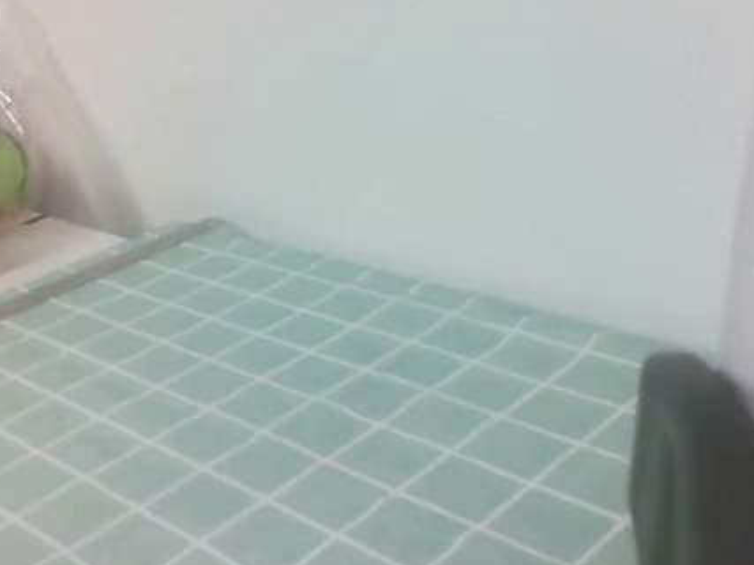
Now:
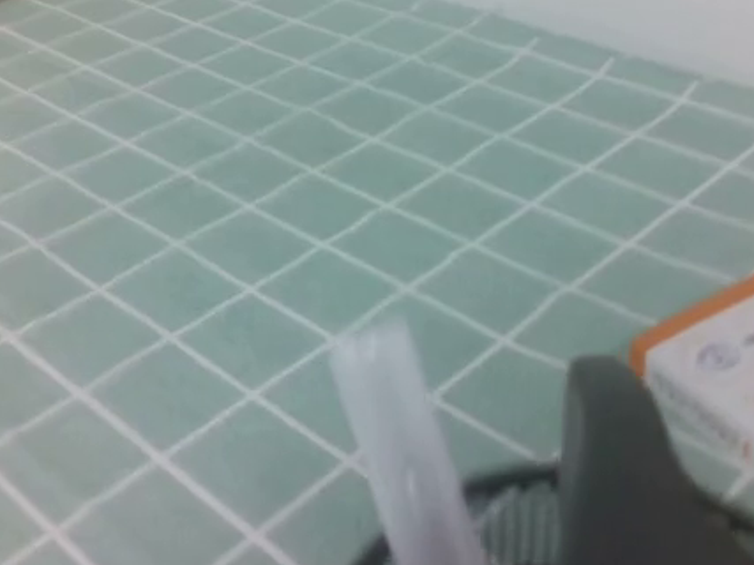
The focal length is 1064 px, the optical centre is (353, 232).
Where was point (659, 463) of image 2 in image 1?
on the gripper
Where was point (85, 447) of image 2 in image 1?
out of view
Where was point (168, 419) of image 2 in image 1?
out of view
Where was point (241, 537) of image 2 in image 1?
out of view
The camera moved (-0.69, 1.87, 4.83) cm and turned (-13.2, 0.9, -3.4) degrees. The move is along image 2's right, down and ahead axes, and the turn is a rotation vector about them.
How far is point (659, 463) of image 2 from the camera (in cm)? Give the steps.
Match in image 1: it moves with the camera, so can't triangulate
Depth by eye ≈ 8.6 cm
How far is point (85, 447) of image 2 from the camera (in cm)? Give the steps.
Match in image 1: out of view, so can't triangulate
Depth by eye ≈ 38.9 cm
